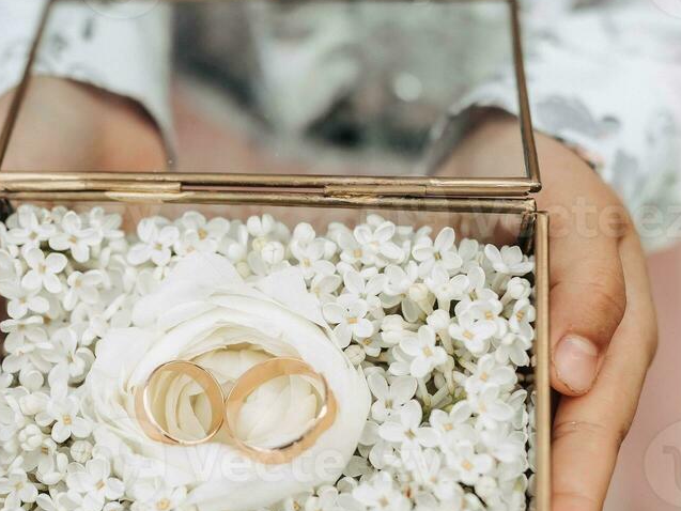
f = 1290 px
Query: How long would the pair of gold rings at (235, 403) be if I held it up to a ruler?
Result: 3.9 cm
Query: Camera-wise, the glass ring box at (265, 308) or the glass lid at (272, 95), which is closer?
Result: the glass ring box
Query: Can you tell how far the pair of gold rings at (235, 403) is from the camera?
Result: 25.4 cm
